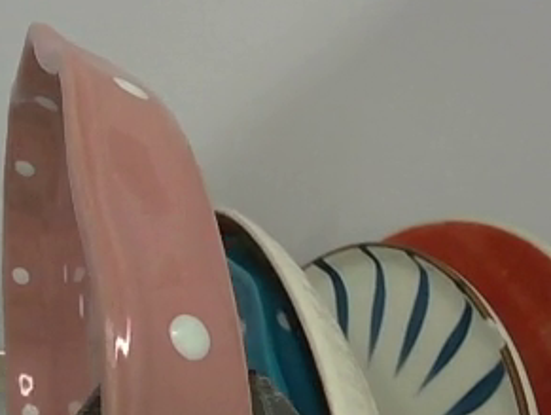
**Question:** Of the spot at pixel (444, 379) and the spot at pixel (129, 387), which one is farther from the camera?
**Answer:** the spot at pixel (444, 379)

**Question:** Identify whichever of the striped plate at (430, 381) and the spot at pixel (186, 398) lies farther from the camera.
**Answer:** the striped plate at (430, 381)

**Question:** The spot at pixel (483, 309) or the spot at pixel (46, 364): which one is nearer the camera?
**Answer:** the spot at pixel (46, 364)

